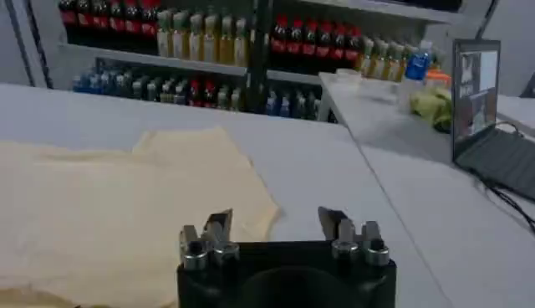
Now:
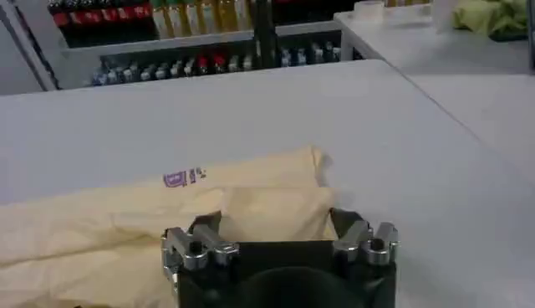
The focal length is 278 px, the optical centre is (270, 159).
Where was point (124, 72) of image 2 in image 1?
[117, 77]
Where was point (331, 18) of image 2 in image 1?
[316, 75]
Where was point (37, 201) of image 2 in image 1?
[29, 194]
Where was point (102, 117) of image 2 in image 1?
[96, 127]
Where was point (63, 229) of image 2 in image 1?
[51, 223]
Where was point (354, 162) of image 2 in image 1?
[299, 212]
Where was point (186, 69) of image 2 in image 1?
[178, 88]
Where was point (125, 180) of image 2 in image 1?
[111, 190]
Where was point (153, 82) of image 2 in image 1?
[149, 103]
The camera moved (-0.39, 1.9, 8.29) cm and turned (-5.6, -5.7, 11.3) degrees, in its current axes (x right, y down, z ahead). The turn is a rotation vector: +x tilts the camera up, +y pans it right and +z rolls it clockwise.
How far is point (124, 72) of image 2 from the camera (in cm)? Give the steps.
Match in image 1: (117, 77)
Lens distortion: small
Corrected for the turn = (117, 77) rotated by (5.6, 5.7, -11.3) degrees = (132, 80)
Disparity in x = 132 - 124 = 8 px, too small to triangulate
Depth: about 131.2 cm
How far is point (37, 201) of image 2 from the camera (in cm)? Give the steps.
Match in image 1: (29, 194)
Lens distortion: small
Corrected for the turn = (29, 194) rotated by (5.6, 5.7, -11.3) degrees = (84, 205)
Disparity in x = 84 - 37 = 47 px
Pixels from centre = 84 - 270 = -186 px
Depth = (focal length * move right - pixels from centre * move ahead) / disparity = (278 * (-0.39) - (-186) * 8.29) / 47 = (-108.42 - (-1541.94)) / 47 = 1433.52 / 47 = 30.5 cm
